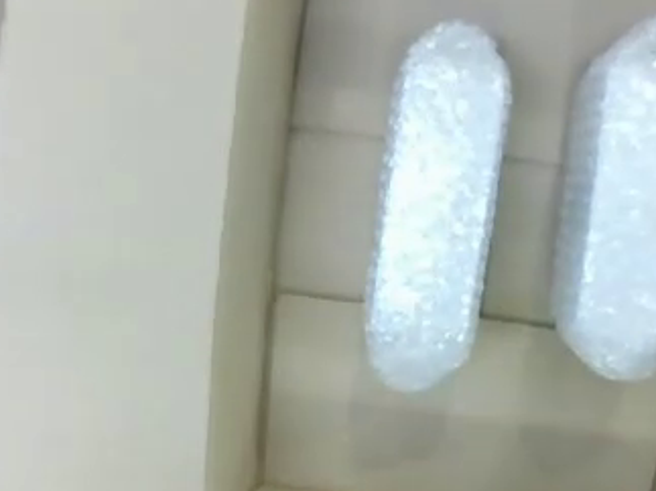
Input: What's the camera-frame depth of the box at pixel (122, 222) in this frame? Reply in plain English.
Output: 33 cm from the camera.
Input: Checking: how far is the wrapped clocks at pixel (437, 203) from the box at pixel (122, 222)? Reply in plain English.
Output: 14 cm
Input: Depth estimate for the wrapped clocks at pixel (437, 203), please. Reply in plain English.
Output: It's 34 cm away.
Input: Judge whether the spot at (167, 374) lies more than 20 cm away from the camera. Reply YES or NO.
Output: YES
